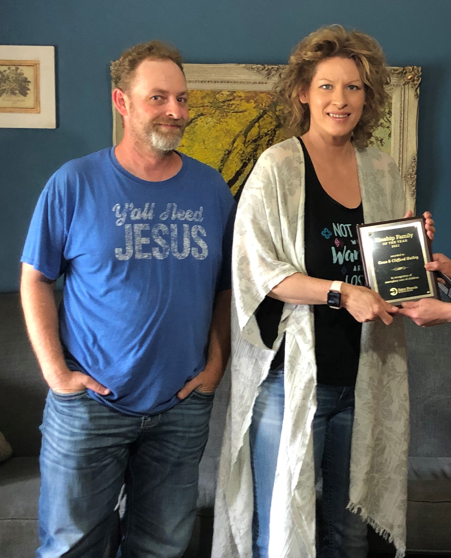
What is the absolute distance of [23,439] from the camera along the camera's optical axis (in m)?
2.20

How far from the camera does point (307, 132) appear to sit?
1494 mm

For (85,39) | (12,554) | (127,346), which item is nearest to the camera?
(127,346)

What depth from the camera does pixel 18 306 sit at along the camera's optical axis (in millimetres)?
2385

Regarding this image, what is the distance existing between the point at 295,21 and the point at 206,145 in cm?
67

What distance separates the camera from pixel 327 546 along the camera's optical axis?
5.08 ft

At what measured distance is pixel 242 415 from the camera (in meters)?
1.39

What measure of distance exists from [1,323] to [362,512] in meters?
1.65

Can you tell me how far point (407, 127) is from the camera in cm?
241

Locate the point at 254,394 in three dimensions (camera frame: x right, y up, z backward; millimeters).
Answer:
(73, -294, -1384)

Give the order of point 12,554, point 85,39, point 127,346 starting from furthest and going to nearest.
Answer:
1. point 85,39
2. point 12,554
3. point 127,346

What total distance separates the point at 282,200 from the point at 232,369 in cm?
46

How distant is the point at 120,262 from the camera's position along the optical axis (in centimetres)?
133

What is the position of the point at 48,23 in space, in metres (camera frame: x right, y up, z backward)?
(-0.78, 1.12, -2.38)

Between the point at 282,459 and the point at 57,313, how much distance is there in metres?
0.70

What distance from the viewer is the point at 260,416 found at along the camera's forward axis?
4.58 feet

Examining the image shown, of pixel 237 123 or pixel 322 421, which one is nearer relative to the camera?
pixel 322 421

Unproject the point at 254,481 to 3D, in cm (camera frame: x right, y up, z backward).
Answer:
(8, -53, -143)

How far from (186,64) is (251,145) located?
0.45 m

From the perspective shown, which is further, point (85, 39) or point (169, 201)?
point (85, 39)

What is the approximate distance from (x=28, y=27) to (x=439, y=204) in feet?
6.57

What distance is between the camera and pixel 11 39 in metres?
2.39

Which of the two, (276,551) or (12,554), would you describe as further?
(12,554)
